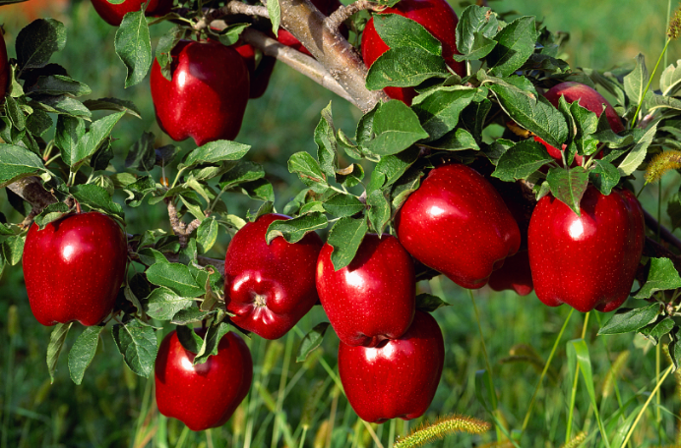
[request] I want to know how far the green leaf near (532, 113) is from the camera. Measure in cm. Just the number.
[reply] 63.9
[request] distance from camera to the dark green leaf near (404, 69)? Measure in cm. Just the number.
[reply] 64.1
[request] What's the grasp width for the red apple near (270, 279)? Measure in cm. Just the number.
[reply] 6.9
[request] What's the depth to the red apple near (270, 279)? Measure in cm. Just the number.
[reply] 70.7
